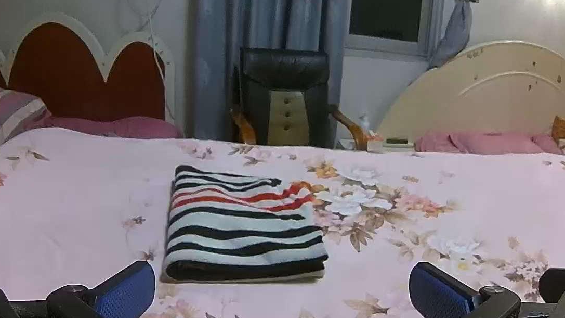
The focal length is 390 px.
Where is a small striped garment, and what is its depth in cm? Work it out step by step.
Location: (243, 226)
Opposite edges: (167, 222), (323, 236)
Apparent size = √((323 − 167)² + (236 − 222)²) = 157 px
Actual size ≈ 22.9 cm
Distance from the camera = focal length × actual size / apparent size = 390 × 22.9 / 157 = 56.9 cm
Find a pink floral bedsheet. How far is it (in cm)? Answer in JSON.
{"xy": [50, 207], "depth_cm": 57.8}
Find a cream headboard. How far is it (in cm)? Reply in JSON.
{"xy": [502, 93], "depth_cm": 217.5}
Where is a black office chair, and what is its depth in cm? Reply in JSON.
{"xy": [286, 96], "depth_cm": 185.8}
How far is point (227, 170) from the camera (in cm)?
81.9
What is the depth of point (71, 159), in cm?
75.8
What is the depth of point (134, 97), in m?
1.97
